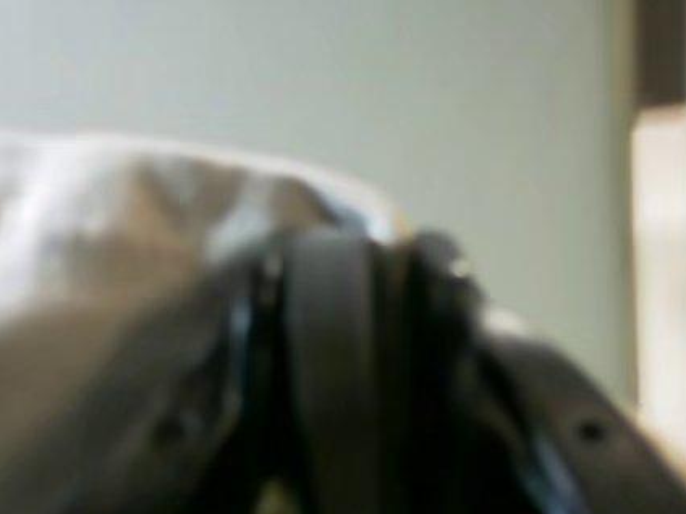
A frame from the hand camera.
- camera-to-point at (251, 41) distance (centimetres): 43.5
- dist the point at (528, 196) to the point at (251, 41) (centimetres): 15.5
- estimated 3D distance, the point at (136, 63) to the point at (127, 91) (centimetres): 1.5
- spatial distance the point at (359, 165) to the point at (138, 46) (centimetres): 11.9
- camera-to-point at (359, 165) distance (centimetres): 45.7
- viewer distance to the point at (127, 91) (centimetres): 45.3
